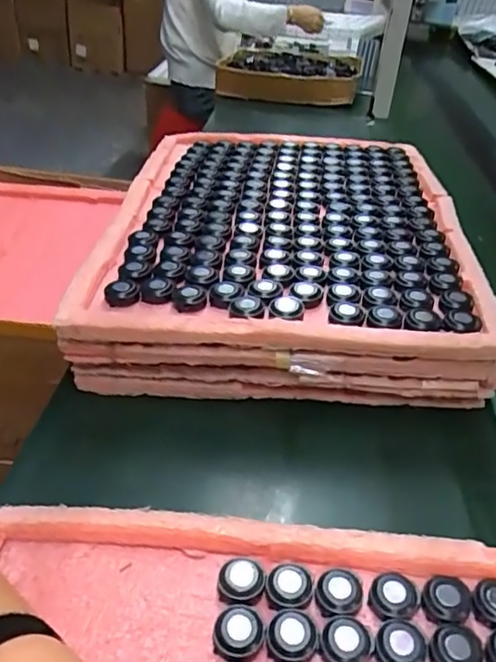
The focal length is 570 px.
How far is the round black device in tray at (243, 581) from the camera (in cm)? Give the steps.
Opposite edges: (241, 556), (241, 603)
Real span: about 2.9 cm
Apparent span = 603 - 556 = 47 px
Depth = focal length * real span / apparent span = 570 * 2.9 / 47 = 35.2 cm
